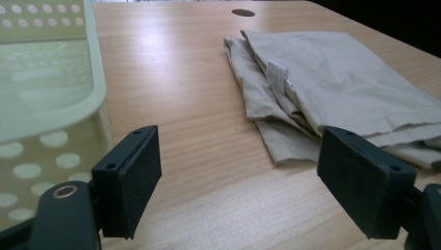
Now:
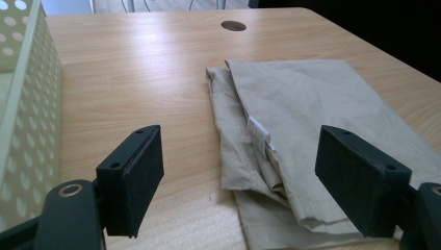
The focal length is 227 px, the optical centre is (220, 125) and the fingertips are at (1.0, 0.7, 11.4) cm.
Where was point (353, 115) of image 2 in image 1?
[357, 70]
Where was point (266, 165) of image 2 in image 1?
[284, 98]
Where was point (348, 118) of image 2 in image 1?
[354, 72]
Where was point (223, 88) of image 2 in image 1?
[240, 52]
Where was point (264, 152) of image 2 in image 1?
[283, 87]
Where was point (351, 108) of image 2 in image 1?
[355, 66]
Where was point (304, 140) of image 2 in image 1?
[315, 88]
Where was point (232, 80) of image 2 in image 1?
[249, 45]
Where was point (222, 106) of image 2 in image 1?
[240, 64]
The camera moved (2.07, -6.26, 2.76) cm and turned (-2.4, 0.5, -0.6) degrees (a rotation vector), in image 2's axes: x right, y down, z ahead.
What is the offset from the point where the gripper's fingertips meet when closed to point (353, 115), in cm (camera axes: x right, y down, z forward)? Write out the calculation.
Same point in image 1: (357, 70)
Lens distortion: small
Without the rotation = (357, 70) rotated by (2.4, -0.5, 0.6) degrees = (356, 62)
Shift in y = 62 − 115 = -53 px
Pixels from centre = 62 − 125 = -63 px
Depth = (focal length × move down − pixels from centre × move ahead) ÷ shift = (227 × (-6.26) − (-63) × 2.76) ÷ (-53) = (-1421.02 − (-173.88)) ÷ (-53) = -1247.14 ÷ (-53) = 23.5 cm
Right of the camera ≈ 13.9 cm
Down from the camera ≈ -1.1 cm
From the fingertips = (right, down, depth) − fingertips = (13.9, -1.1, 23.5) − (1.0, 0.7, 11.4) = (12.9, -1.8, 12.1) cm
Between the fingers? no
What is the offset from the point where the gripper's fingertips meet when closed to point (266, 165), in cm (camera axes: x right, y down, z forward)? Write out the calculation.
Same point in image 1: (284, 98)
Lens distortion: small
Without the rotation = (284, 98) rotated by (2.4, -0.5, 0.6) degrees = (283, 89)
Shift in y = 89 − 165 = -76 px
Pixels from centre = 89 − 125 = -36 px
Depth = (focal length × move down − pixels from centre × move ahead) ÷ shift = (227 × (-6.26) − (-36) × 2.76) ÷ (-76) = (-1421.02 − (-99.36)) ÷ (-76) = -1321.66 ÷ (-76) = 17.4 cm
Right of the camera = (x − centre x) × depth ÷ focal length = (266 − 220) × 17.4 ÷ 227 = 3.5 cm
Down from the camera = (y − centre y) × depth ÷ focal length = (165 − 125) × 17.4 ÷ 227 = 3.1 cm
From the fingertips = (right, down, depth) − fingertips = (3.5, 3.1, 17.4) − (1.0, 0.7, 11.4) = (2.5, 2.4, 6.0) cm
Between the fingers? no
